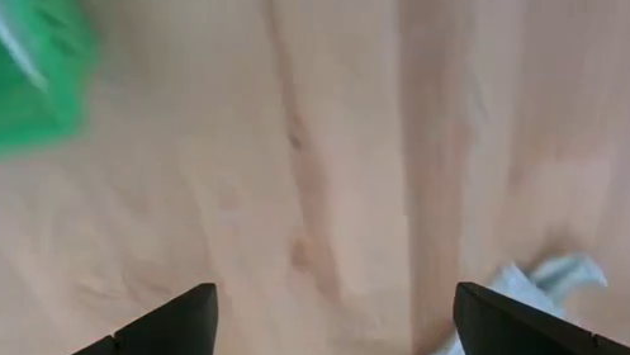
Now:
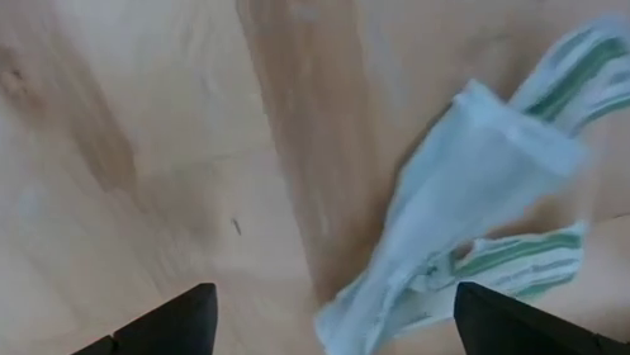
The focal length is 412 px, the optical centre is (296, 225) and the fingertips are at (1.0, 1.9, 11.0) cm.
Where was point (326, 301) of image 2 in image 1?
out of view
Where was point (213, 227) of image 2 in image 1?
[370, 320]
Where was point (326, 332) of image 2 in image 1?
out of view
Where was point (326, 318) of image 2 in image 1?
out of view
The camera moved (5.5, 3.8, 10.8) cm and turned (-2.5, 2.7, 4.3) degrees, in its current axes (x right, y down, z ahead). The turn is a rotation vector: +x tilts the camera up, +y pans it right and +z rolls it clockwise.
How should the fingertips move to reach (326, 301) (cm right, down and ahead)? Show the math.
Match in image 1: out of view, so can't triangulate
Estimated depth: about 13.3 cm
Right of the camera = (x - centre x) * depth / focal length = (326 - 296) * 13.3 / 412 = 1.0 cm
Down from the camera = (y - centre y) * depth / focal length = (301 - 225) * 13.3 / 412 = 2.5 cm
Offset = (right, down, depth) - fingertips = (1.0, 2.5, 13.3) - (1.0, 1.9, 11.0) = (0.0, 0.6, 2.3) cm
Between the fingers? no
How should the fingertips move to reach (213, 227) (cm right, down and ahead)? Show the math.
Match in image 1: (370, 320)
Lens distortion: small
Without the rotation = (370, 320) rotated by (2.5, -2.7, -4.3) degrees = (356, 296)
Disparity in x = 356 - 213 = 143 px
Pixels from centre = 356 - 296 = 60 px
Depth = (focal length * move right - pixels from centre * move ahead) / disparity = (412 * 5.5 - 60 * 10.8) / 143 = (2266 - 648) / 143 = 1618 / 143 = 11.3 cm
Right of the camera = (x - centre x) * depth / focal length = (213 - 296) * 11.3 / 412 = -2.3 cm
Down from the camera = (y - centre y) * depth / focal length = (227 - 225) * 11.3 / 412 = 0.1 cm
Offset = (right, down, depth) - fingertips = (-2.3, 0.1, 11.3) - (1.0, 1.9, 11.0) = (-3.3, -1.8, 0.3) cm
Between the fingers? maybe
